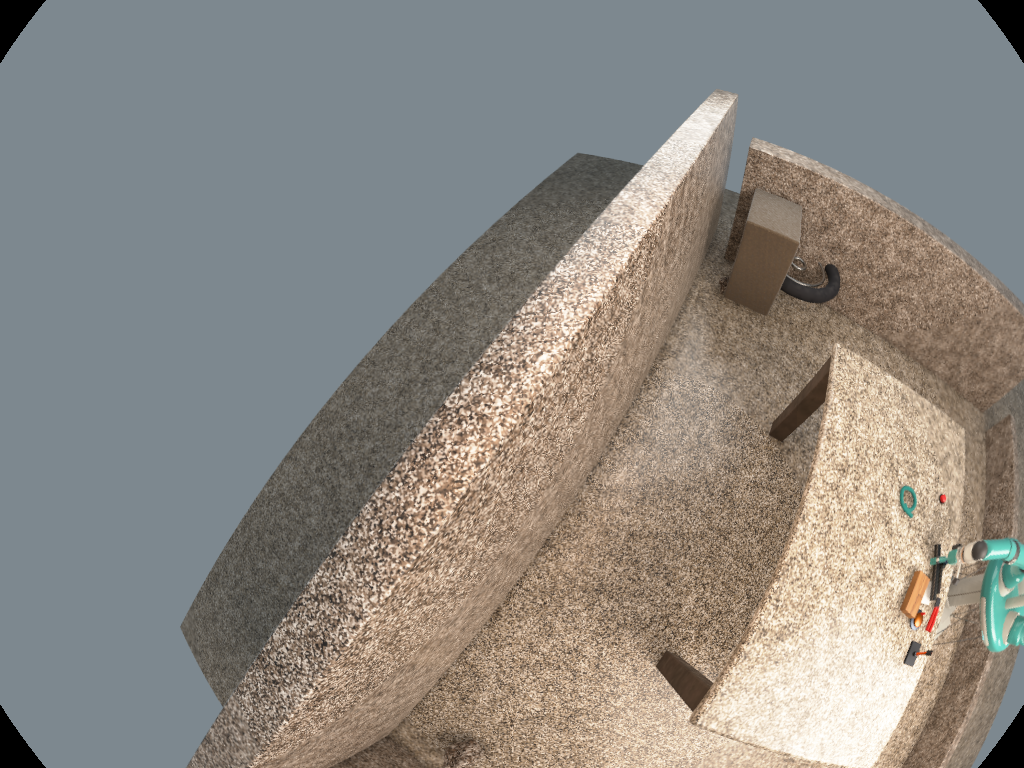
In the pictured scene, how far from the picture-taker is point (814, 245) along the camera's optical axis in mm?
1788

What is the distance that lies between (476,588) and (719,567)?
1.25 metres

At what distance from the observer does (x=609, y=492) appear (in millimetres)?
1799

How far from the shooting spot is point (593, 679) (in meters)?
1.32

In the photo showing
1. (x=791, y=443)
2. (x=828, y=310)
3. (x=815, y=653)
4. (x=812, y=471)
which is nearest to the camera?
(x=815, y=653)

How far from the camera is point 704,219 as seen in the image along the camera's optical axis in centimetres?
181.9

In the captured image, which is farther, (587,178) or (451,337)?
(587,178)

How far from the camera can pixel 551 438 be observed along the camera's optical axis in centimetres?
98.2

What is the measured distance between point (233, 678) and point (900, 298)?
5.52m

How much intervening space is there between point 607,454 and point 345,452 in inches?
65.61

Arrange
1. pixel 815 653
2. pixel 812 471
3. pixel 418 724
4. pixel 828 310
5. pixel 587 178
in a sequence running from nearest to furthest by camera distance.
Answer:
1. pixel 815 653
2. pixel 812 471
3. pixel 418 724
4. pixel 828 310
5. pixel 587 178

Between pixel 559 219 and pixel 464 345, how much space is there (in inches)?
60.05

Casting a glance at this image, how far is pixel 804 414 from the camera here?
55.63 inches

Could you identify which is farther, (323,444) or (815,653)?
(323,444)

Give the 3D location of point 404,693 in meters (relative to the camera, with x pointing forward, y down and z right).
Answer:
(1.048, 1.247, -0.433)

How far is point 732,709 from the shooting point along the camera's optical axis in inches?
24.26

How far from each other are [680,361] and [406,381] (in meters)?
1.80

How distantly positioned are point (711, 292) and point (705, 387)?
814mm

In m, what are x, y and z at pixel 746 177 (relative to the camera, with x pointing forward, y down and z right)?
(1.795, -1.373, 1.559)

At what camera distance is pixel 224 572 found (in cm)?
190.2

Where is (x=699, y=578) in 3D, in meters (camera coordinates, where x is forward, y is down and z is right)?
(1.466, 0.967, 0.933)

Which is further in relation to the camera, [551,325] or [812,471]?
[812,471]

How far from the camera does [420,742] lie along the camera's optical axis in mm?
1229
